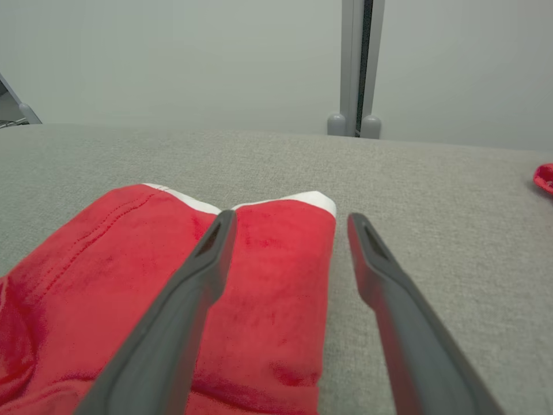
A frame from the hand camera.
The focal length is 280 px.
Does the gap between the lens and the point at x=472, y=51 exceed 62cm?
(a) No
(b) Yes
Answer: a
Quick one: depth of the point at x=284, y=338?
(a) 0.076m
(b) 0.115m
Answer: b
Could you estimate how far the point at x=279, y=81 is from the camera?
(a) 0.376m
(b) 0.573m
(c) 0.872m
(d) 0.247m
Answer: b
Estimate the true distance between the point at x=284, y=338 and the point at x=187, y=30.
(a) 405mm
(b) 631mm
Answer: b
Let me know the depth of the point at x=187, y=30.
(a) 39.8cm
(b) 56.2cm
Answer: b
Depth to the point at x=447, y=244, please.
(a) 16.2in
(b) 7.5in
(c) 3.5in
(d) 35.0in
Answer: b
